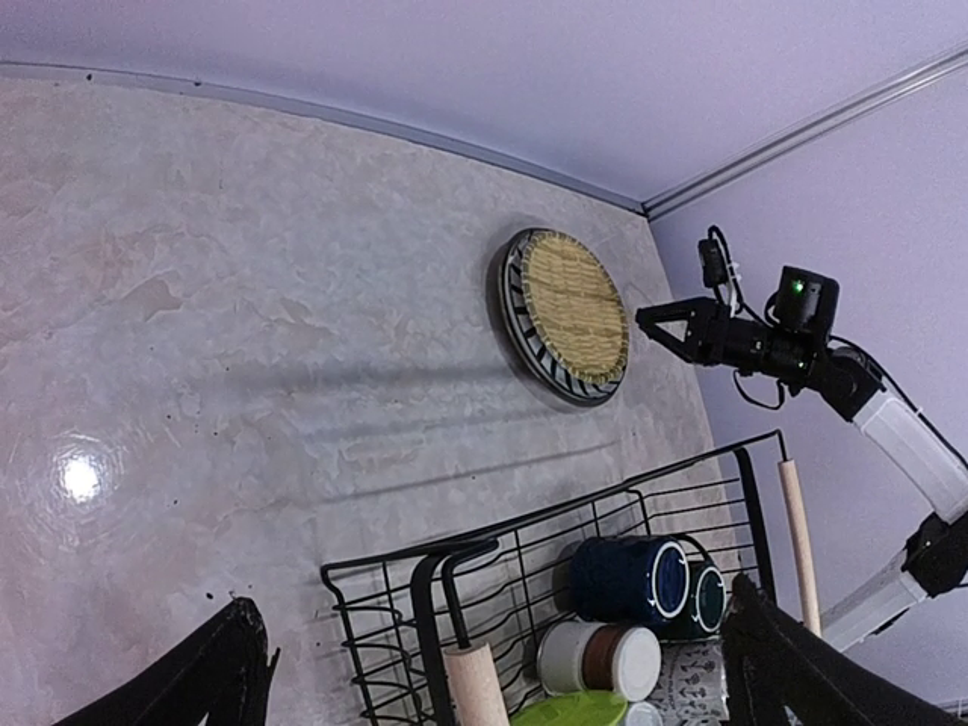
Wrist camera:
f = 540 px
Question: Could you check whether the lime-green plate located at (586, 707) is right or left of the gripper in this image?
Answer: right

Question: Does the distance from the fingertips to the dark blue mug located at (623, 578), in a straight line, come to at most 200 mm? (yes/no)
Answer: no

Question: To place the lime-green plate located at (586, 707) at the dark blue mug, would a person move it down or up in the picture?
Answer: up

